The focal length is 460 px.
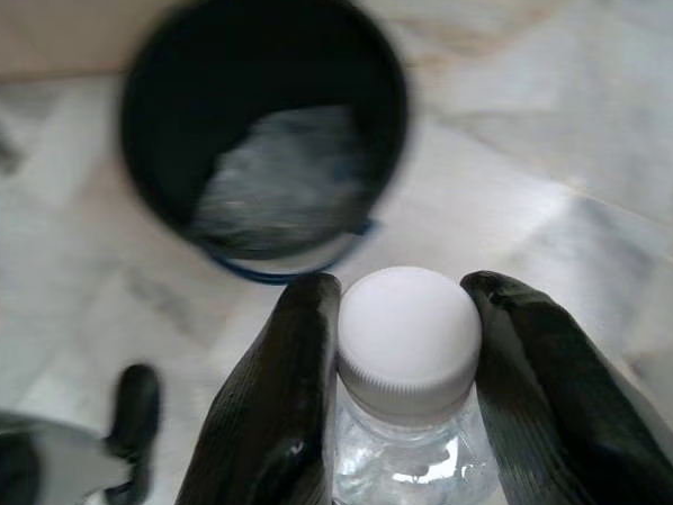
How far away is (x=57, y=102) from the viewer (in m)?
0.79

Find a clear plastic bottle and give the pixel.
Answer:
(411,440)

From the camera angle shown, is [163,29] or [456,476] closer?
[456,476]

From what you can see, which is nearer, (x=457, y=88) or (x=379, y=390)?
(x=379, y=390)

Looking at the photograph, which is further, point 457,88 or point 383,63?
point 457,88

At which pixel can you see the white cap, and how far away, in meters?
(409,331), 0.086 meters

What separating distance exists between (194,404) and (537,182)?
0.64 metres

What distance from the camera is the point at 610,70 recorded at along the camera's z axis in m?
0.82

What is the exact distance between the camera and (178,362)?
675 mm

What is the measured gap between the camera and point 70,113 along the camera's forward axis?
2.593ft

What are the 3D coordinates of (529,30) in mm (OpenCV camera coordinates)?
(344, -396, 819)

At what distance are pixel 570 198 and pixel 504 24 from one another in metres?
0.34

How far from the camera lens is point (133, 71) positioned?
0.42 meters

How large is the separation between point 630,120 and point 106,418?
0.98m

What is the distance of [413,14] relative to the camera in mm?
813

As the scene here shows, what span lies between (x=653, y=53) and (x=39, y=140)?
3.589 ft

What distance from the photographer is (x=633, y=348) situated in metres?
0.71

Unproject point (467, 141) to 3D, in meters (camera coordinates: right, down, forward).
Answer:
(0.218, -0.186, 0.766)

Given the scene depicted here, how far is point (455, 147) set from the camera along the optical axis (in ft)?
2.50
